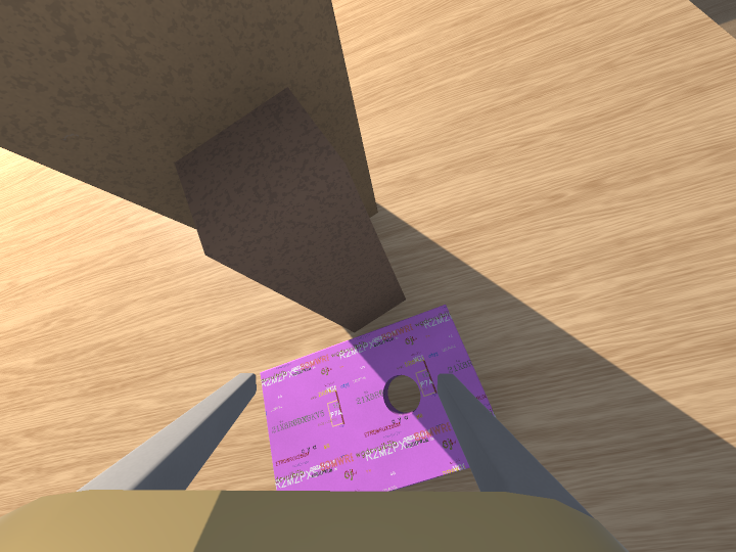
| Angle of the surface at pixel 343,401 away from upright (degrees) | 90 |
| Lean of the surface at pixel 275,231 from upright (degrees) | 0 |
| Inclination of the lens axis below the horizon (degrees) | 66 |
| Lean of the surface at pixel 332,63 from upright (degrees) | 14 |
